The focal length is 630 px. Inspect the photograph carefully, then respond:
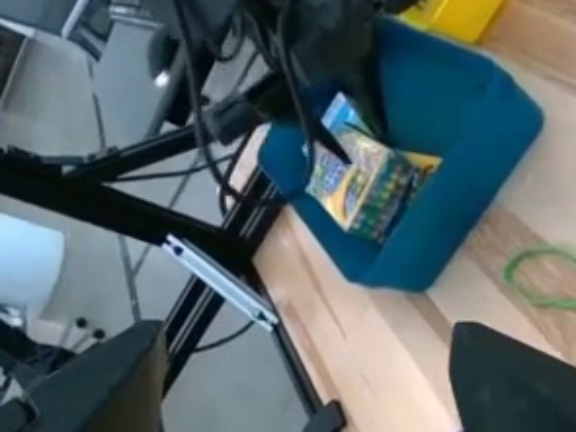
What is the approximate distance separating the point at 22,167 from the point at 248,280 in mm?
279

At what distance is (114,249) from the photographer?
359.6 cm

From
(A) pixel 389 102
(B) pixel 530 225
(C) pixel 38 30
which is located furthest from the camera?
(C) pixel 38 30

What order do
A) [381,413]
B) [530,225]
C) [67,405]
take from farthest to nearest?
[381,413]
[530,225]
[67,405]

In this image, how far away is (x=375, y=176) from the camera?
1.635 feet

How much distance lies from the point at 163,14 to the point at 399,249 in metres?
0.229

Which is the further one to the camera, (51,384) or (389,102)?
(389,102)

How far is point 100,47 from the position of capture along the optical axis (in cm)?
310.1

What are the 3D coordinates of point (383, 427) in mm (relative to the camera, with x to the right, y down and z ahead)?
(74, 164, 493)

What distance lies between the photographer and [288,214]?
28.10 inches

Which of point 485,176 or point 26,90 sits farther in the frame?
point 26,90

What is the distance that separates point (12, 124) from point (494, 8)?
185.37 inches

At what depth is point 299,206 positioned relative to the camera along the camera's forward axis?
1.895 ft

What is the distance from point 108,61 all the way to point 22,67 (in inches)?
146.38

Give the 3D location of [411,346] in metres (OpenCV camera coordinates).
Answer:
(0.095, 0.102, 0.497)

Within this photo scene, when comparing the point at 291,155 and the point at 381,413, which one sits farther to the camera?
the point at 291,155

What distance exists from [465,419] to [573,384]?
2.4cm

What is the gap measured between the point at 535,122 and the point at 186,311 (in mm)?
498

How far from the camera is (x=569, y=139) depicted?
1.455 feet

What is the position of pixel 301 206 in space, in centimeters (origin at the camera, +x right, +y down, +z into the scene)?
(1.1, -0.9, 57.8)

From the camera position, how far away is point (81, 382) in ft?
0.257

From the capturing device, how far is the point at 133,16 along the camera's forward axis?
1.235m

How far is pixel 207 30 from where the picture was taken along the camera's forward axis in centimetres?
37.7
